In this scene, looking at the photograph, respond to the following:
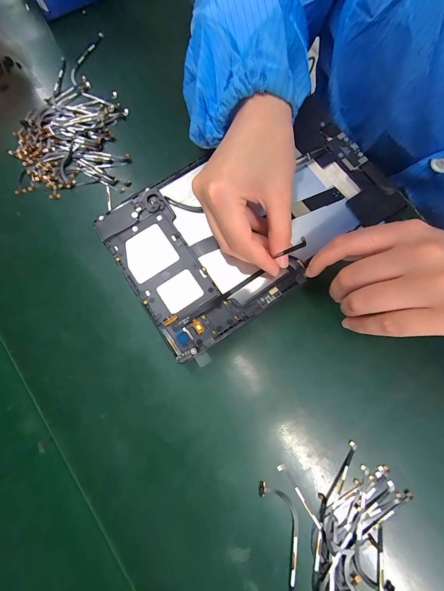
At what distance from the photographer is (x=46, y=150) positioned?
281 millimetres

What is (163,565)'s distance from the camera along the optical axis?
0.668ft

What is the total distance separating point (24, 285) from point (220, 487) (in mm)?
260

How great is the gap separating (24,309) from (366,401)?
1.071ft

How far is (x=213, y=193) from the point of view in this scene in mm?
166

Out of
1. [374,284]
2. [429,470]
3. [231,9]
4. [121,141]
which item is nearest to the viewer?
[374,284]

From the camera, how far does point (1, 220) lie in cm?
26.8

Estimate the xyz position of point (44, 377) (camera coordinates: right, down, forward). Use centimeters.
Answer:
(-15.8, 7.3, 22.9)

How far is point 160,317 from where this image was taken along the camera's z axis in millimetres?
214

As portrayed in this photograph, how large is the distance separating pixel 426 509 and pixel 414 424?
0.06 metres

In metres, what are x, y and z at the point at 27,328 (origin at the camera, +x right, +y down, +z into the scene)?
(-0.183, 0.031, 0.242)

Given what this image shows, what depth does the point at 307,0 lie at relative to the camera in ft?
0.73

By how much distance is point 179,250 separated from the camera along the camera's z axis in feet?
0.74

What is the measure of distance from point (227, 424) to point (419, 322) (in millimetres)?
160

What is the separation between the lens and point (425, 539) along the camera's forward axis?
7.77 inches

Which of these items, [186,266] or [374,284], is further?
[186,266]

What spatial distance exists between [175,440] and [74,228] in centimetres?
22.9

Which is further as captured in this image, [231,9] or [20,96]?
[20,96]

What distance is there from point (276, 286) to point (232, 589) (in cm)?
24.0

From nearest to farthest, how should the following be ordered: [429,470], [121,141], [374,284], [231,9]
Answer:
[374,284] < [231,9] < [429,470] < [121,141]

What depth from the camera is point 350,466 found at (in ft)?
0.68

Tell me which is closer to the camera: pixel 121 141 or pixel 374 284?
pixel 374 284

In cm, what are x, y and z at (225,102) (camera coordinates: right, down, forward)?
(0.2, -14.1, 18.8)
